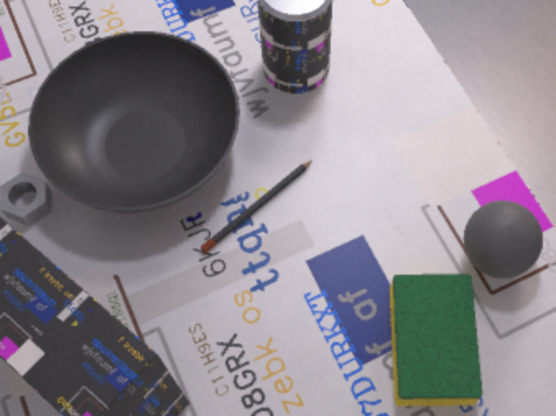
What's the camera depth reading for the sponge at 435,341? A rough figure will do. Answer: 0.64 m
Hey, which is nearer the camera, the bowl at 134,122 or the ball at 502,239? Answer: the ball
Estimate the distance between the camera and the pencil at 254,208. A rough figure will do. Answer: 0.72 m
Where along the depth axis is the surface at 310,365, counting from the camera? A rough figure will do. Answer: 0.67 m
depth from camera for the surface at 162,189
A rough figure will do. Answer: 0.73 m
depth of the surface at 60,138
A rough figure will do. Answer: 0.74 m
